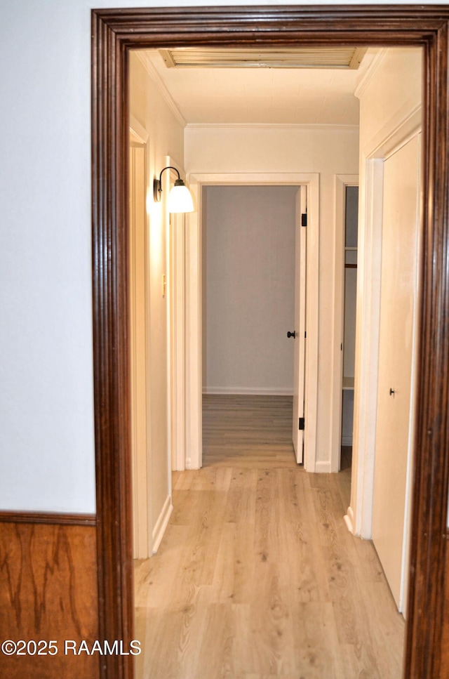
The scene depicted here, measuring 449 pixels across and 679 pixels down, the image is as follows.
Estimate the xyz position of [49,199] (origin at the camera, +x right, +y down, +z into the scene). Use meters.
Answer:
(-0.48, -0.39, 1.71)

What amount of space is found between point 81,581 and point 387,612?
5.06 feet

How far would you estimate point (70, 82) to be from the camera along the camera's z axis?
5.50 feet

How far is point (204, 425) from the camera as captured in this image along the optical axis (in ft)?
19.2

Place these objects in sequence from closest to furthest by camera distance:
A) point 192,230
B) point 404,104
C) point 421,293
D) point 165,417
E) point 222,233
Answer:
1. point 421,293
2. point 404,104
3. point 165,417
4. point 192,230
5. point 222,233

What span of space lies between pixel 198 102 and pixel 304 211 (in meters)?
1.15

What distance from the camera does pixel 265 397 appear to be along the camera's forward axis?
280 inches

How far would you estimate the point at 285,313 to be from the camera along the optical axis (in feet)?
23.5

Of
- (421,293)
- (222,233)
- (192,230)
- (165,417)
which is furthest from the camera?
(222,233)

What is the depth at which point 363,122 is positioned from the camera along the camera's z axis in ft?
11.4

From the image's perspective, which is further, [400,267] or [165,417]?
[165,417]

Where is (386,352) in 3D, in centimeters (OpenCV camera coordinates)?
(81, 6, 311)

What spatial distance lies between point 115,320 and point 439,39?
1.14m

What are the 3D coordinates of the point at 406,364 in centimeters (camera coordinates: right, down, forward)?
(79, 11, 269)

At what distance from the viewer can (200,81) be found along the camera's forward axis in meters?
3.36

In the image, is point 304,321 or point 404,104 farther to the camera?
point 304,321

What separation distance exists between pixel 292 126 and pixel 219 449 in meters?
2.58

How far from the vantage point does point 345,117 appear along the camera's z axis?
4.16 metres

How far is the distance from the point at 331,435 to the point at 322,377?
437 mm

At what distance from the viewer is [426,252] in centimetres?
168

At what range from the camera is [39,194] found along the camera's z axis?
1.71 metres

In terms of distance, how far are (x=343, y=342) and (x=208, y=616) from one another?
2527 mm

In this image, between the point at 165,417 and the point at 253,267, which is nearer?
the point at 165,417
